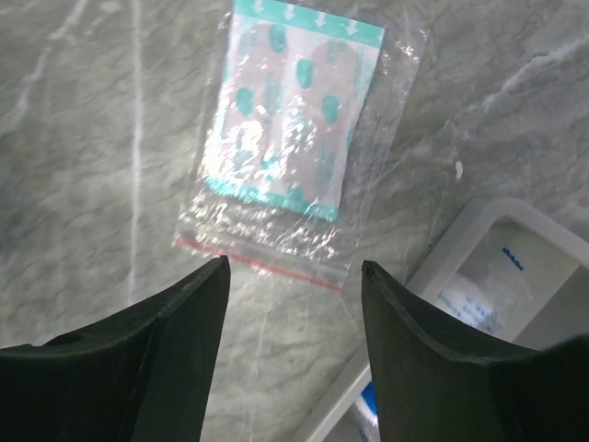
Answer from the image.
the point at x=234, y=30 z distance from camera (centimeters) = 17.6
the point at x=490, y=245 distance to camera (centimeters) = 17.7
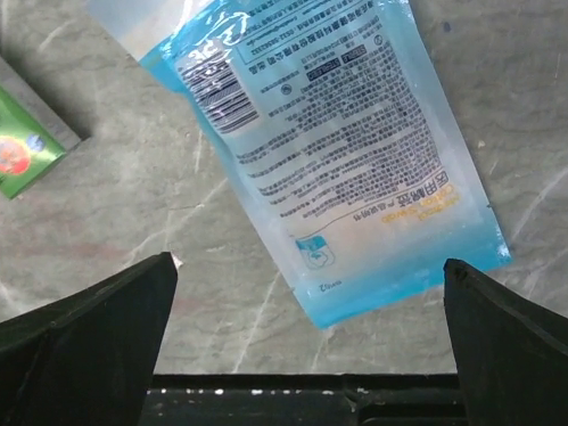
the point at x=413, y=308 z distance from camera (centimeters) = 23.5
the point at x=422, y=37 distance to camera (centimeters) = 17.2
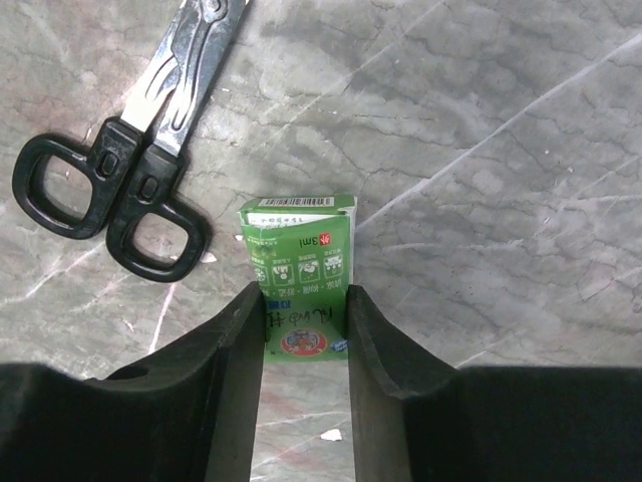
the point at x=326, y=271 z distance from camera (centimeters) = 13.1
the point at x=606, y=308 distance to camera (centimeters) = 16.0
